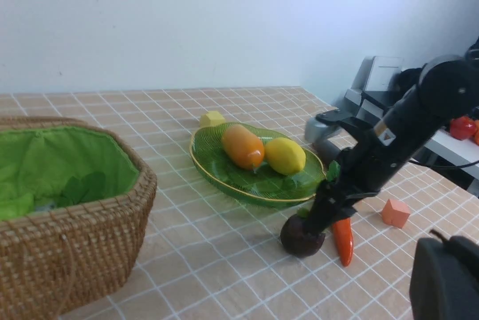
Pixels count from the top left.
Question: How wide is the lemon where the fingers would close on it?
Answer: ~7.5 centimeters

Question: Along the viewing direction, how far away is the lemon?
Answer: ~70.1 centimeters

